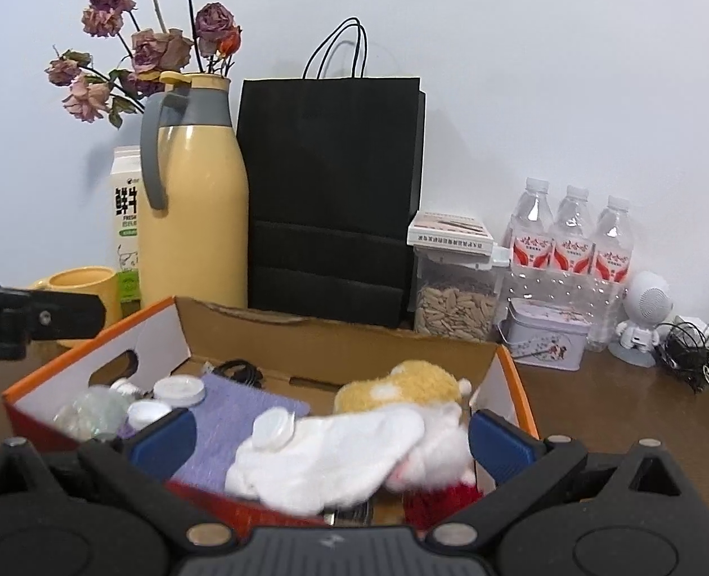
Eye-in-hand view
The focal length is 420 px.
the surface at (357, 135) z-depth:
19 inches
foreground pick, the surface at (508, 382) vs the surface at (130, 241):
the surface at (508, 382)
closer one (the surface at (365, 265), the surface at (140, 269)):
the surface at (140, 269)
the surface at (622, 62) camera distance:
18 inches
real distance the surface at (140, 269) to the surface at (365, 265):
11 inches
depth to the surface at (362, 198):
20 inches
Euclidean the surface at (362, 198)–the surface at (508, 382):
12 inches
the surface at (357, 135) to the surface at (622, 62) dist:
17 inches
